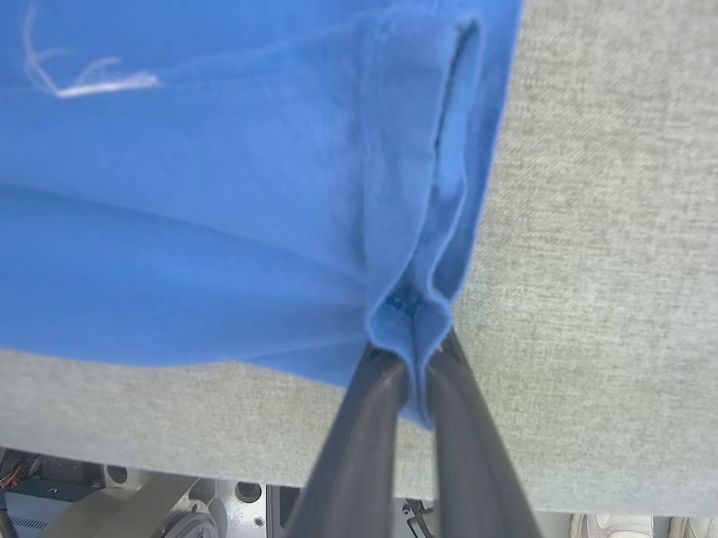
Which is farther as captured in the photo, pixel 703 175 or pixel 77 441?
pixel 77 441

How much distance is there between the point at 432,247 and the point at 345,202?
2.3 centimetres

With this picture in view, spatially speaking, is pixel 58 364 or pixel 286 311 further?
pixel 58 364

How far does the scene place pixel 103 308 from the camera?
0.105 m

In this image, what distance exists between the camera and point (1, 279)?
0.104 meters

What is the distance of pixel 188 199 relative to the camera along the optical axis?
0.091m

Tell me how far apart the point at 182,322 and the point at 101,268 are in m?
0.024

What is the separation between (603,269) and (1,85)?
0.148m

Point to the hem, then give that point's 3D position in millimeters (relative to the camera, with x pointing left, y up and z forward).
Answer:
(406, 317), at (-12, -12, 89)

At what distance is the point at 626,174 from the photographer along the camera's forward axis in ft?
0.255

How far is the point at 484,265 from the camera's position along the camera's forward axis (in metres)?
0.088

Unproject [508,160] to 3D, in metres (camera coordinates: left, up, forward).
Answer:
(-0.034, 0.025, 0.081)

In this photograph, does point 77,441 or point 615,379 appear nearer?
point 615,379

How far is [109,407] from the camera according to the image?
121 millimetres

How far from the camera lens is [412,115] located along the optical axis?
0.076m

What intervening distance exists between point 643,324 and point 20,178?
6.14 inches

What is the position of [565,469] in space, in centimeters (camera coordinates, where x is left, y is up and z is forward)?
(-5.9, -5.7, 9.9)

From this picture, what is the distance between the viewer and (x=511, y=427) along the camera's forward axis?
98mm
